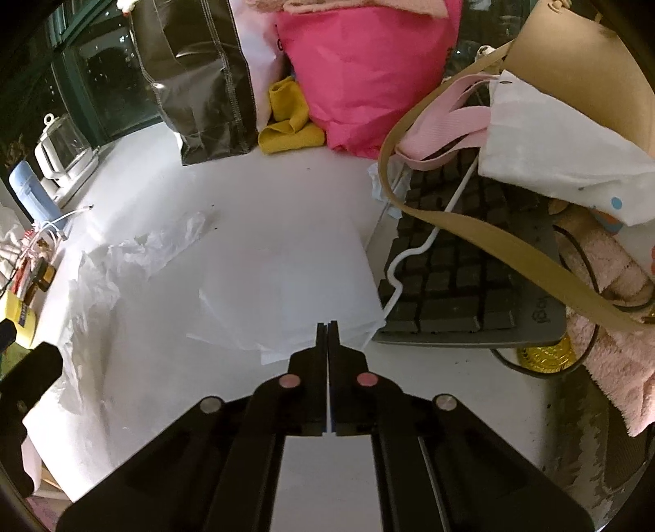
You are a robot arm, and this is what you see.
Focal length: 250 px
Query: How far into the scene is the surface at (x=399, y=298), counting from the camera?
Options: 15 cm | 8 cm
Result: 15 cm
Query: Out of the surface at (x=156, y=342) and the dark keyboard at pixel (x=463, y=278), which is closer in?
Options: the dark keyboard at pixel (x=463, y=278) | the surface at (x=156, y=342)
Result: the dark keyboard at pixel (x=463, y=278)
Query: Tell me: the surface at (x=239, y=337) or the surface at (x=389, y=161), which is nearer the camera?
Options: the surface at (x=239, y=337) | the surface at (x=389, y=161)
Result: the surface at (x=239, y=337)
Query: What distance separates the surface at (x=156, y=342) from the dark keyboard at pixel (x=463, y=278)?
Options: 23 cm | 12 cm
Result: 23 cm
